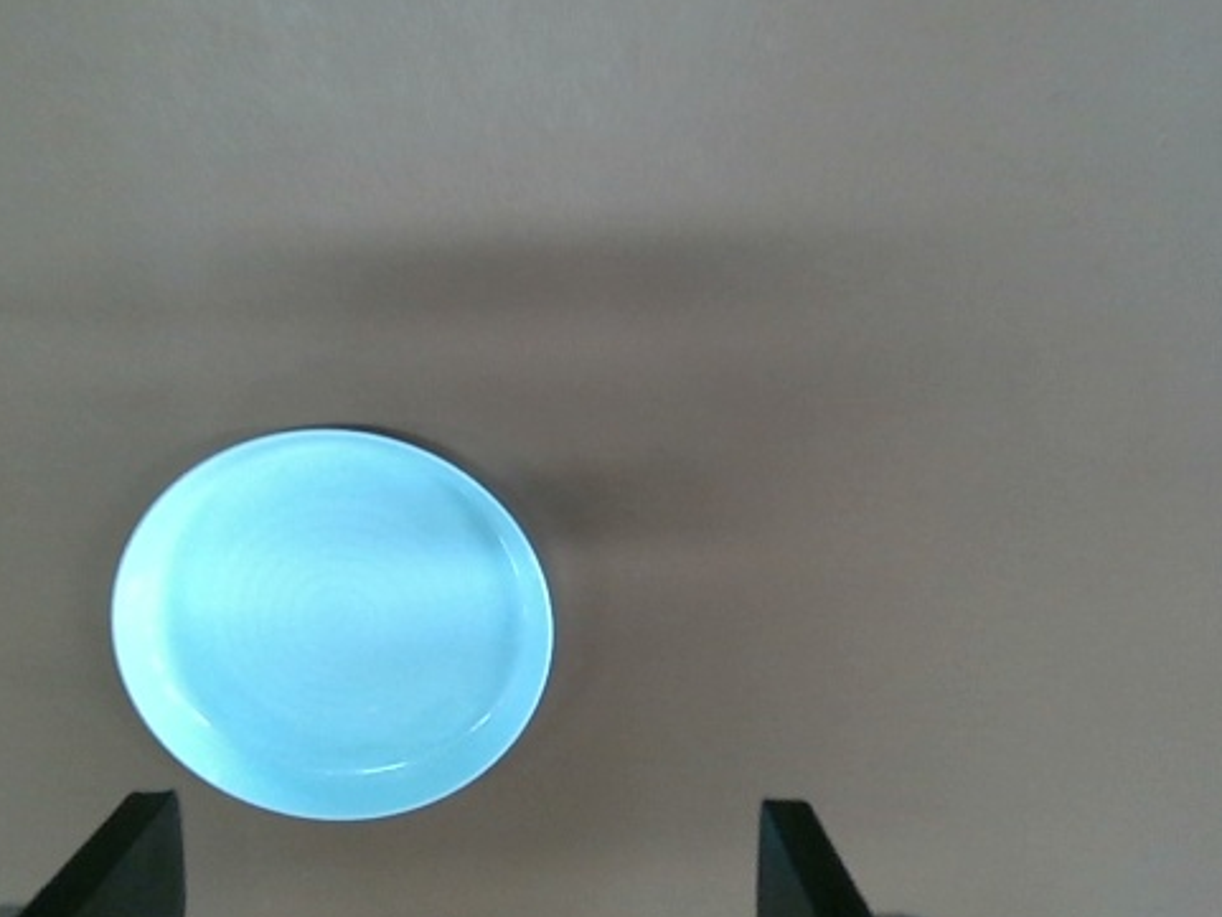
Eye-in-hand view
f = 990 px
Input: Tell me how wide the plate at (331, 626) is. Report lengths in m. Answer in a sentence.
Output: From the image, the width of the plate at (331, 626) is estimated at 0.188 m.
